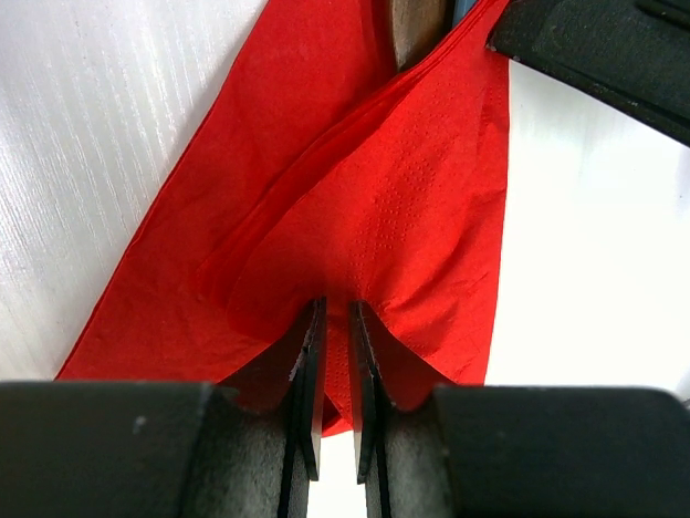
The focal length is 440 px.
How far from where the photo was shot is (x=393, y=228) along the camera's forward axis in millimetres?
139

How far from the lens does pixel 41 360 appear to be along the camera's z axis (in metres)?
0.12

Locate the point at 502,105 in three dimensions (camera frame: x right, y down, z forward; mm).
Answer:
(50, -49, 138)

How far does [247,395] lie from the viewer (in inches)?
2.87

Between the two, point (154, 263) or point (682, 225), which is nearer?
point (154, 263)

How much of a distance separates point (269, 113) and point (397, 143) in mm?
39

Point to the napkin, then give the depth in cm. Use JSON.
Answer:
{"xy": [355, 205], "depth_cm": 13.2}

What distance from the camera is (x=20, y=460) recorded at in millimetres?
30

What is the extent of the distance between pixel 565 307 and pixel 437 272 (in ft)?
0.31

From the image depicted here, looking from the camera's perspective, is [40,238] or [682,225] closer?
[40,238]

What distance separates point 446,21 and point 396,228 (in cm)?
6.3

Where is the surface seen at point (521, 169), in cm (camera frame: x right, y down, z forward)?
(6.7, -3.4, 16.4)

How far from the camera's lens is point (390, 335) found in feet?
0.36

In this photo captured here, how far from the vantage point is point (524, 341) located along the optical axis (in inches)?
8.11

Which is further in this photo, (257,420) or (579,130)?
(579,130)

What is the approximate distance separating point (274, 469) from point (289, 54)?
0.327 ft

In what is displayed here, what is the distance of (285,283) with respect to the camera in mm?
134

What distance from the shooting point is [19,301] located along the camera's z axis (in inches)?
4.44
